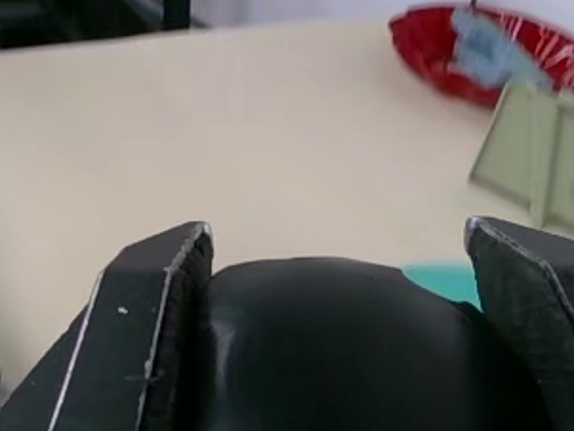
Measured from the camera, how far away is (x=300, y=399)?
0.070m

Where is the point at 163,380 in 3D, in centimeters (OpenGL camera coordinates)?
(-1.1, -1.5, -6.8)

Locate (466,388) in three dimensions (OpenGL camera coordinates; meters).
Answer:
(0.018, -0.017, -0.074)

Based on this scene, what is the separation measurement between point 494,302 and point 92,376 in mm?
48

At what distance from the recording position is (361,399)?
71 mm

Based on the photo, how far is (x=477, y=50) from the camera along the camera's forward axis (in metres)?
0.829

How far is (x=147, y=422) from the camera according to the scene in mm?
63

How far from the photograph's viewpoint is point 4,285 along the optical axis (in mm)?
496

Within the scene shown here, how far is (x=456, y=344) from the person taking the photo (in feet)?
0.259

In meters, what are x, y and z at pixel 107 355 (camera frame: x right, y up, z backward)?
(-0.016, -0.013, -0.067)

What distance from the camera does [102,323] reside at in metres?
0.071

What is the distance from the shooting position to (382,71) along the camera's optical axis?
2.755 ft

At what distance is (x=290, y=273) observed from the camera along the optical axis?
8.6cm

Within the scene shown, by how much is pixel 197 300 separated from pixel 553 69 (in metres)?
0.829

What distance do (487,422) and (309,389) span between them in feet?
0.056
